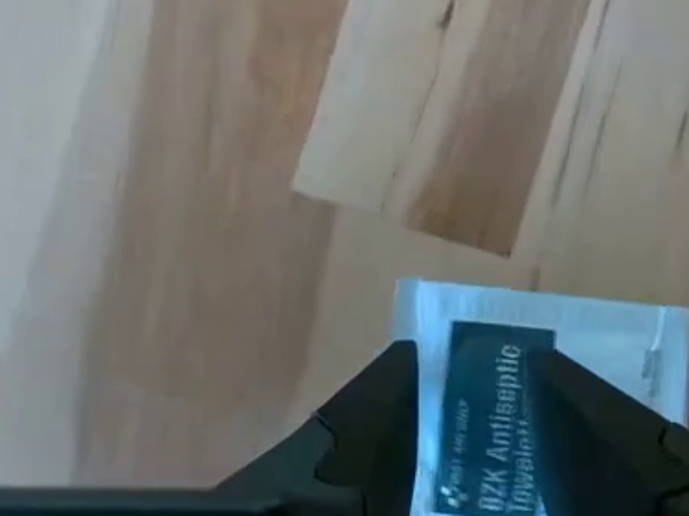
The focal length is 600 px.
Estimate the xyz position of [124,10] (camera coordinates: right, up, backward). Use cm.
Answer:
(-4.1, 4.7, -12.1)

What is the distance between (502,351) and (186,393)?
6.2cm

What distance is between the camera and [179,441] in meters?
0.12

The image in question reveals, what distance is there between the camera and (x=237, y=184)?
11.8 cm

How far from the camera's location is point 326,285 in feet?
0.38

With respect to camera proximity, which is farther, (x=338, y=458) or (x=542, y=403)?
(x=542, y=403)

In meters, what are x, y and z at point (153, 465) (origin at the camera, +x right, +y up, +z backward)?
(-0.037, -0.041, -0.121)

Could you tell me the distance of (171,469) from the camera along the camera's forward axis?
0.396ft

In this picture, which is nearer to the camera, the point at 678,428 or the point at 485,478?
the point at 678,428

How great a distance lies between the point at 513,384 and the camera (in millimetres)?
109

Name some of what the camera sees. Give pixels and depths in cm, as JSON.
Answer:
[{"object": "dark printed label", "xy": [485, 419], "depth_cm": 11.0}]

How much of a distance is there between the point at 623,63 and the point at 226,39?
0.07 metres

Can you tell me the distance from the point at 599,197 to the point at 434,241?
1.28 inches

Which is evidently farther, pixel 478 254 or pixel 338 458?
pixel 478 254

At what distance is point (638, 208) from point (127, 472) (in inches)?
4.40

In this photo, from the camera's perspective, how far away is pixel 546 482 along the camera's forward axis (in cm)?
8.8

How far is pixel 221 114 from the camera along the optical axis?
4.66 inches

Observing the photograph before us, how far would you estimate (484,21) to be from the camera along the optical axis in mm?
111
